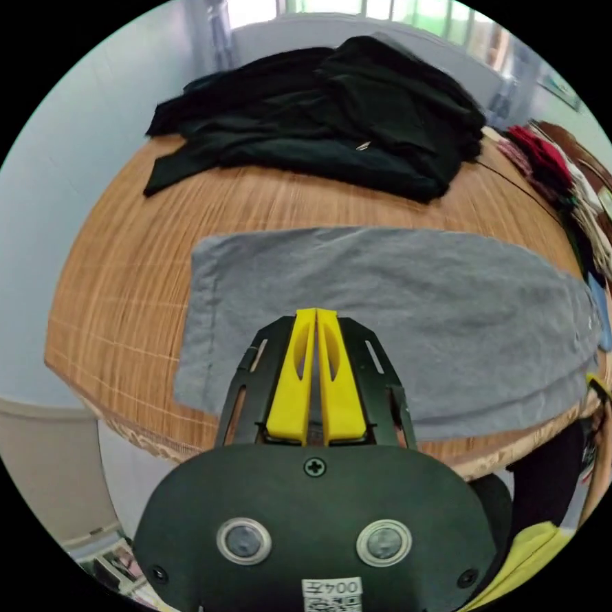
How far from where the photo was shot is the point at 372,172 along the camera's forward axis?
345 mm

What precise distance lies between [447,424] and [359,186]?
1.583ft

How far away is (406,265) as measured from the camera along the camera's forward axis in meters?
0.280

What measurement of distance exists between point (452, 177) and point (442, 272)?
34.3 centimetres

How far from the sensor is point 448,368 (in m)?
0.234

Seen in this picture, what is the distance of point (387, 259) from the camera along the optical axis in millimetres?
285

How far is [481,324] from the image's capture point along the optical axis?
249mm

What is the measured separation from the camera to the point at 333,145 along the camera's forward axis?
37.6 cm

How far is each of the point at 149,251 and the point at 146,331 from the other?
0.187 meters

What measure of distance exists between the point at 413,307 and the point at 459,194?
421 mm

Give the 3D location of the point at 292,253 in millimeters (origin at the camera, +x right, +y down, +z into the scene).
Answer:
(-21, -82, 298)

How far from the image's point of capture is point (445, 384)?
0.743 ft

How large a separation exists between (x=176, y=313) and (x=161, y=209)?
32.3cm

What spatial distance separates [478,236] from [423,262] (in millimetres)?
222

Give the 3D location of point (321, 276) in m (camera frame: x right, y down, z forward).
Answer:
(0.022, -0.043, 0.283)

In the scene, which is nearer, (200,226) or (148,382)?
(148,382)

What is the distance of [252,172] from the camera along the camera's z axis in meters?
0.409

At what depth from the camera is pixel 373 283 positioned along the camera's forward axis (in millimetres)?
276

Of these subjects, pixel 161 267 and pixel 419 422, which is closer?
pixel 419 422

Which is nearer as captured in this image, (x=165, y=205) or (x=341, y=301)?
(x=341, y=301)

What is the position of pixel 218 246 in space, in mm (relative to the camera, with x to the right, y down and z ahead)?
(-151, -103, 309)
